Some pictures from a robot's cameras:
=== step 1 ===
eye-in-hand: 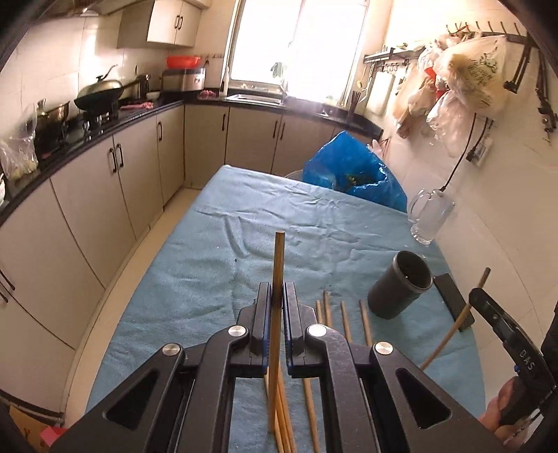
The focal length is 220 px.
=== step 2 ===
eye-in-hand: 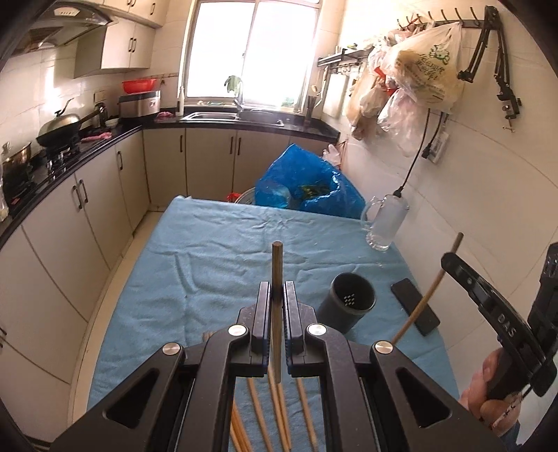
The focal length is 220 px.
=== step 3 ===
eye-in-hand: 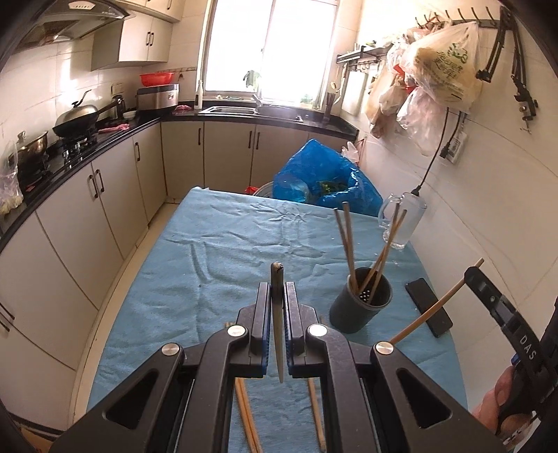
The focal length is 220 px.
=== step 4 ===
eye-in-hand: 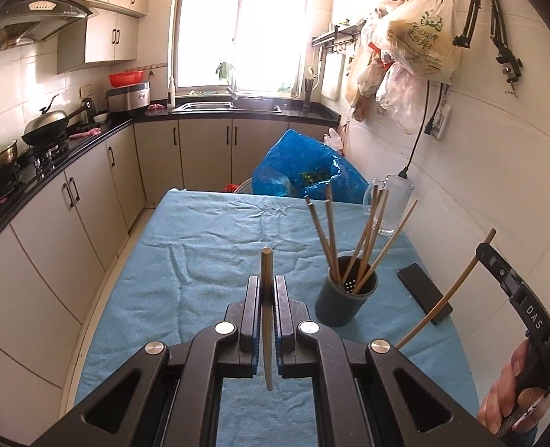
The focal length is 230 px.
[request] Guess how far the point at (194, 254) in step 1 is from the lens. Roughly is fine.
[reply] 35 cm
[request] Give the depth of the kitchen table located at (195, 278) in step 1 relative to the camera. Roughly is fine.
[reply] 32 cm
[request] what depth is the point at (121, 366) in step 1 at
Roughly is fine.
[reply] 18 cm
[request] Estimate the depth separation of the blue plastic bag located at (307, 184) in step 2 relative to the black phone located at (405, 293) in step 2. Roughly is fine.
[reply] 47 cm
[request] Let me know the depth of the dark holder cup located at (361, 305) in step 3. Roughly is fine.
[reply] 29 cm
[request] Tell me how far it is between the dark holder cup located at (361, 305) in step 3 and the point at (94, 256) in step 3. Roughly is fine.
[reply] 118 cm
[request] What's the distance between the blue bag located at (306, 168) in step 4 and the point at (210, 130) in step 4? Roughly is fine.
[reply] 82 cm
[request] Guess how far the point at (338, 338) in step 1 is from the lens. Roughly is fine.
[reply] 7 cm
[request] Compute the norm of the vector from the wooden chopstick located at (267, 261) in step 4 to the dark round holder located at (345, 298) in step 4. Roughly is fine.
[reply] 23 cm
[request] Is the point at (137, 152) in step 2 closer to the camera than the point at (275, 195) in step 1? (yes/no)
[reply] no
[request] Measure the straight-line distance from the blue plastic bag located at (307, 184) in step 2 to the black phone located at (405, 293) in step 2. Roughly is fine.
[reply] 62 cm
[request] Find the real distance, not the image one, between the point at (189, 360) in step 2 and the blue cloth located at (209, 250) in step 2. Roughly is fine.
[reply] 42 cm
